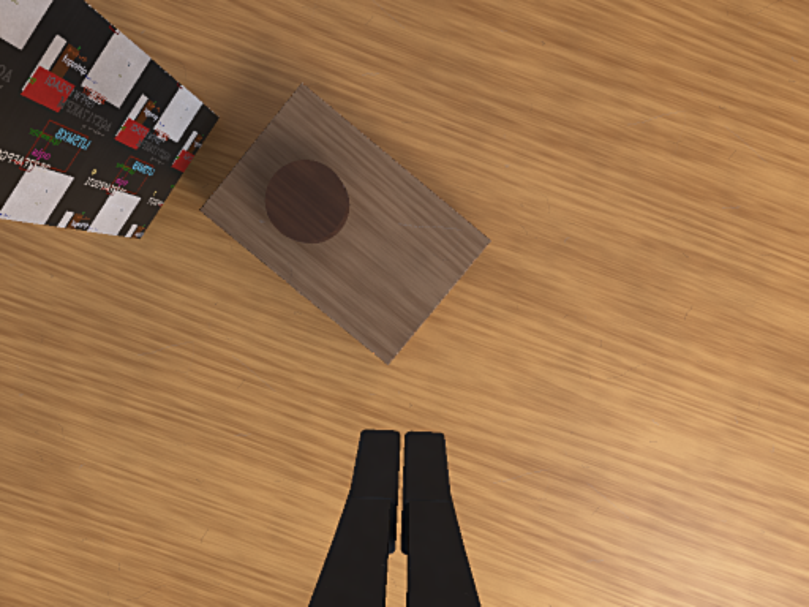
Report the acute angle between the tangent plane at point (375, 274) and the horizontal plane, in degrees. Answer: 0°
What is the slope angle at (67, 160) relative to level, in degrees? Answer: 90°
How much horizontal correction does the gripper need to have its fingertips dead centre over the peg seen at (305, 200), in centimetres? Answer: 9.1 cm
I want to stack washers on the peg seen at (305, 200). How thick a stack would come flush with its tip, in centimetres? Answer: 1.5 cm
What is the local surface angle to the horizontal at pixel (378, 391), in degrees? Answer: 0°
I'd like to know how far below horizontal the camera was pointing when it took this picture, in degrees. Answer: 87°
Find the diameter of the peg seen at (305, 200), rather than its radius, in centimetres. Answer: 3.6 cm
